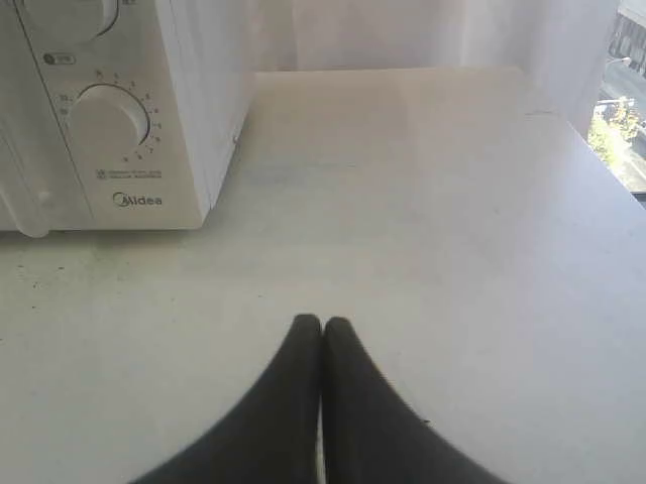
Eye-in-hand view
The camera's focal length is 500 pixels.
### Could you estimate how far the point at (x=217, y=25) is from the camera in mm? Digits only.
431

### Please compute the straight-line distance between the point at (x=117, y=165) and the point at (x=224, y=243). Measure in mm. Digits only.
102

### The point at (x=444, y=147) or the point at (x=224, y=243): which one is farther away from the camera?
point at (x=444, y=147)

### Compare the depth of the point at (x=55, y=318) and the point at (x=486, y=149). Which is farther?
point at (x=486, y=149)

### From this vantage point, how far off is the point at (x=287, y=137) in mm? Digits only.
559

